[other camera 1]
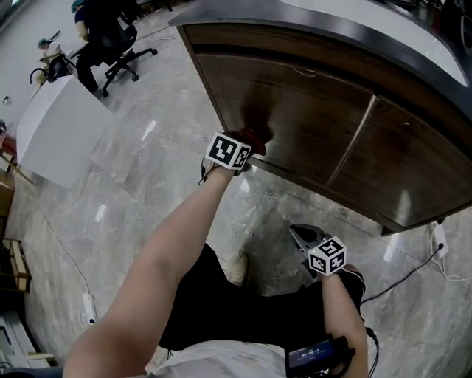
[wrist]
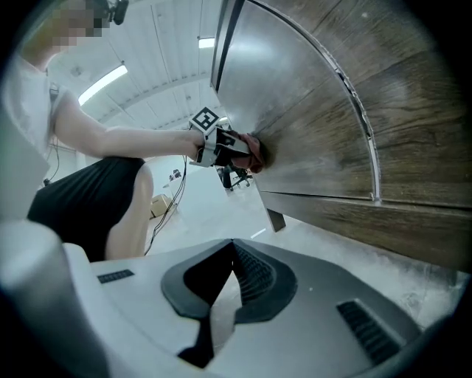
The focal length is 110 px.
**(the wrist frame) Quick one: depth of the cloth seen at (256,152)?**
About 29.3 centimeters

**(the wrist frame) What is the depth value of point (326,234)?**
About 30.7 centimeters

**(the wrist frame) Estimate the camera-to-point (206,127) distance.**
About 25.4 centimeters

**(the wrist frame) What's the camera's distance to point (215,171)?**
About 163.0 centimeters

